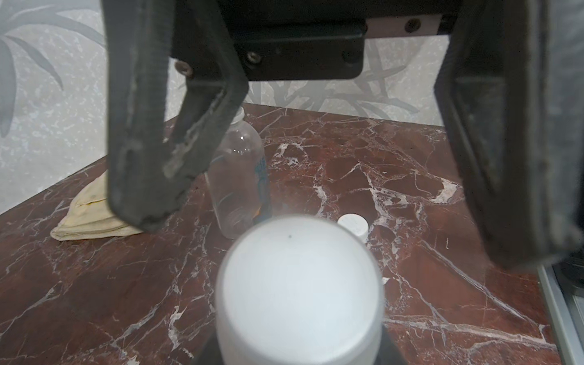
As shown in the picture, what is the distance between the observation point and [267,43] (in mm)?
104

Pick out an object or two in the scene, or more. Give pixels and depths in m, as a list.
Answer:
- white cap (300, 288): 0.062 m

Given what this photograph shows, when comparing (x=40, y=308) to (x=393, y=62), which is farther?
(x=393, y=62)

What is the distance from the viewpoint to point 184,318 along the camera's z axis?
0.285 m

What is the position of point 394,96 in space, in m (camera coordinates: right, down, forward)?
(0.244, -0.192, 0.644)

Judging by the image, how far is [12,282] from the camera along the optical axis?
33.7 cm

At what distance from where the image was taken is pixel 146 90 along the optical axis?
6.1 centimetres

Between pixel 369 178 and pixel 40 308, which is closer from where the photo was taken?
pixel 40 308

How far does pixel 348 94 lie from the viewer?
2.261ft

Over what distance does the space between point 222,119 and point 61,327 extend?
0.321 m

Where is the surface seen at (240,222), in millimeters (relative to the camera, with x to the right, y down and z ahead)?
(-62, 45, 343)

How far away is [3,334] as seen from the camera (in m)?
0.287

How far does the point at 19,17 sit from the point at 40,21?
27 mm

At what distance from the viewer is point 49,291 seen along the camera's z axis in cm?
32.2

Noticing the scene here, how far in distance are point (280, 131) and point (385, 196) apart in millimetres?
278

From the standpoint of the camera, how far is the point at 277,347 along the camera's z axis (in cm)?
5.5

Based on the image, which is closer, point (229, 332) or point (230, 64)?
point (229, 332)
